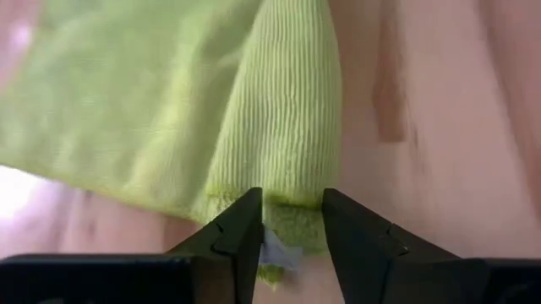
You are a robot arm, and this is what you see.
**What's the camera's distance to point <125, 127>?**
Around 15 cm

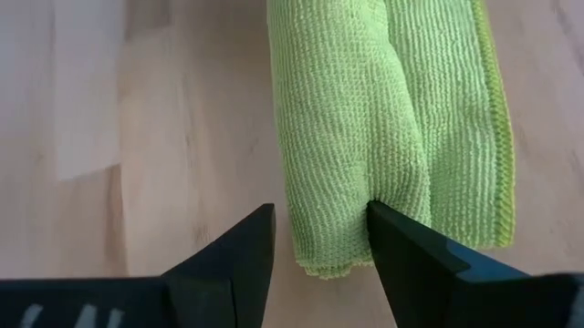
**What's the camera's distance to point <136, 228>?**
Around 13 cm

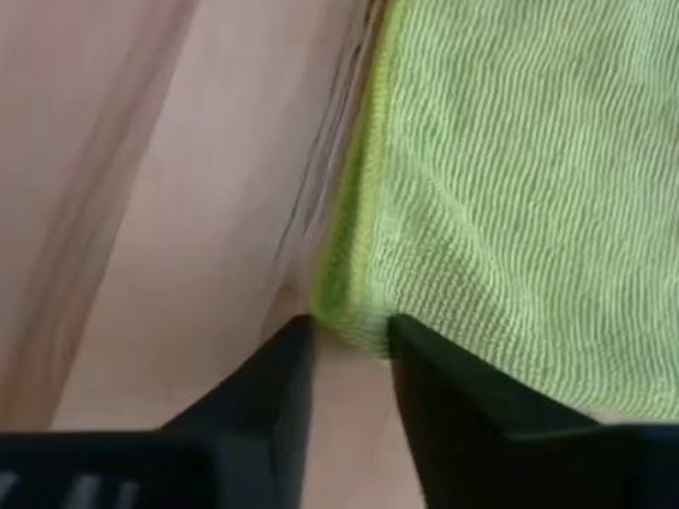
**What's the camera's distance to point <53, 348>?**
Around 9 cm

